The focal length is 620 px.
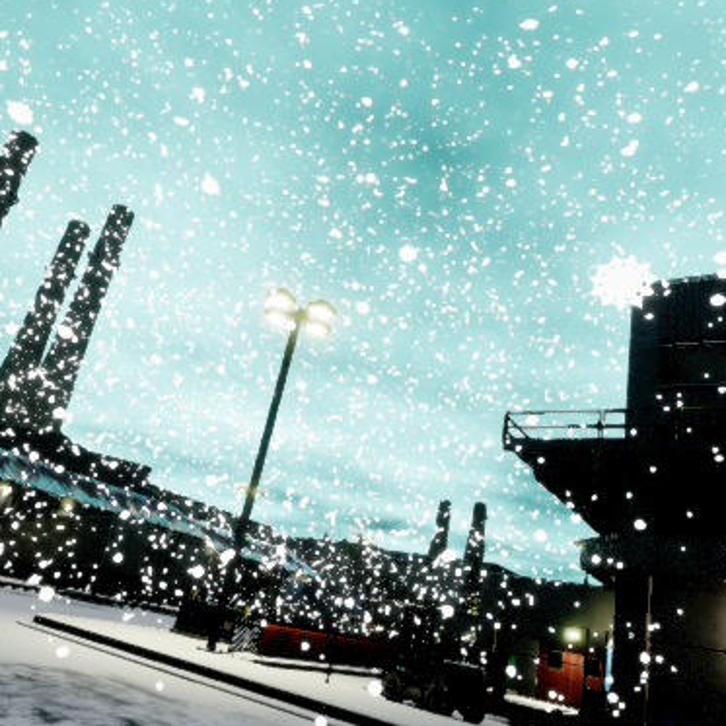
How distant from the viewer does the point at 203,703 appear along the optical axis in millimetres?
9620

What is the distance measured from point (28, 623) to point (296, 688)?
312 inches

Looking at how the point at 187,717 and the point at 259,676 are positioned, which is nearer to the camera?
the point at 187,717

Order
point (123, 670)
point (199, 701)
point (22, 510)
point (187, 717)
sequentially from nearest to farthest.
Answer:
1. point (187, 717)
2. point (199, 701)
3. point (123, 670)
4. point (22, 510)

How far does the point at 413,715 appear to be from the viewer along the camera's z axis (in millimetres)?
11196

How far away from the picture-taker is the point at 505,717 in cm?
1543

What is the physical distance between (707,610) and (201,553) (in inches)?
1156

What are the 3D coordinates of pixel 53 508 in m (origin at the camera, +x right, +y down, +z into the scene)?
(-23.21, 11.23, 46.68)

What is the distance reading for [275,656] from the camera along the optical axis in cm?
1774

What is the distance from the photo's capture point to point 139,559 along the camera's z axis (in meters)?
34.5

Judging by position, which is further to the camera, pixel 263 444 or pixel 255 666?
pixel 263 444

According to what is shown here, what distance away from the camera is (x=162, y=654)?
1295cm

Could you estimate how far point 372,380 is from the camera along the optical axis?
8793 millimetres

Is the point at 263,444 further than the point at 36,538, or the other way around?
the point at 36,538

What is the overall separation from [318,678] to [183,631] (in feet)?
18.0

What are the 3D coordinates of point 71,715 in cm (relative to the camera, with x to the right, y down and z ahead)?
(-339, 413, 708)

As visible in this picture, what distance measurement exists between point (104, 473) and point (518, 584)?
3561 centimetres

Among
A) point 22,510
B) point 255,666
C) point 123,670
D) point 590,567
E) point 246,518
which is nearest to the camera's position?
point 123,670

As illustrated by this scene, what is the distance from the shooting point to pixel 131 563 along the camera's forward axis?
33997mm

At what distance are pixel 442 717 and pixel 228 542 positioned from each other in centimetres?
5583

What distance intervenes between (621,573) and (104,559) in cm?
2608

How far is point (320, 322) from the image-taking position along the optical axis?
19.8 meters

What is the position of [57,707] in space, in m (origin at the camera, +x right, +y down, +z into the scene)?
(-3.67, 4.19, 7.35)
